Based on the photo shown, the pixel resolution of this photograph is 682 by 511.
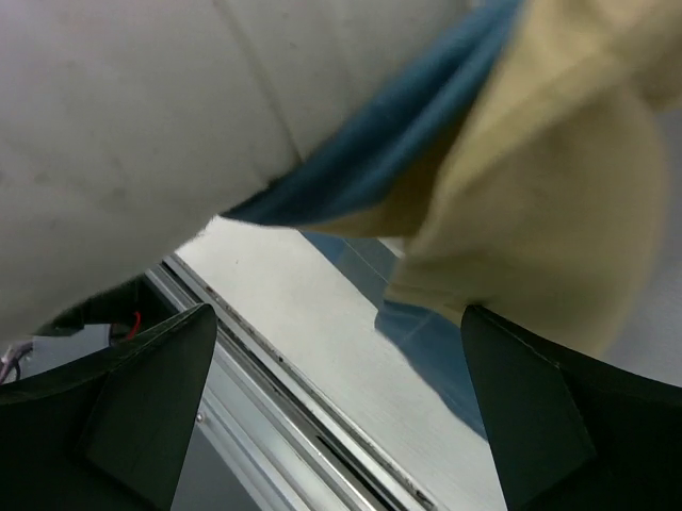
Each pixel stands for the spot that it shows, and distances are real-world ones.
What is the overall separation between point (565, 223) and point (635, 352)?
10.9cm

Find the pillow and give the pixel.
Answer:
[128,128]

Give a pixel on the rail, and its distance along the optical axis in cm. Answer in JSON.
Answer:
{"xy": [277, 405], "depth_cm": 36.9}

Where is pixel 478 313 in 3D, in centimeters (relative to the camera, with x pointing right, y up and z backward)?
(4.4, -1.6, -12.4)

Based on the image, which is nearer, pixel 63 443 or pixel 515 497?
pixel 63 443

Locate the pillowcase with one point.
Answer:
[533, 160]

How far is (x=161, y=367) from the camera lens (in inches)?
4.03

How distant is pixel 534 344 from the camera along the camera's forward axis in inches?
3.71

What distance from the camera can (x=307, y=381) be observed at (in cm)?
35.0

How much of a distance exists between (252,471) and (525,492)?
35.0cm

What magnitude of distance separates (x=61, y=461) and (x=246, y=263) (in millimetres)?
340

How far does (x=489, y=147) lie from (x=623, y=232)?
66 millimetres

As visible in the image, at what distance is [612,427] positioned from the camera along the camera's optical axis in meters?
0.06

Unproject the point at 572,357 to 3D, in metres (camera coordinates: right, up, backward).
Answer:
(0.051, -0.020, -0.087)

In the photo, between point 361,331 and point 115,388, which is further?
point 361,331

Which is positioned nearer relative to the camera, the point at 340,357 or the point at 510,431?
the point at 510,431

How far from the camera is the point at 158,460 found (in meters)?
0.10

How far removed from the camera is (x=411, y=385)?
291 millimetres

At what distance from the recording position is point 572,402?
0.238 ft

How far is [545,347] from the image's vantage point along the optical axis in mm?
93
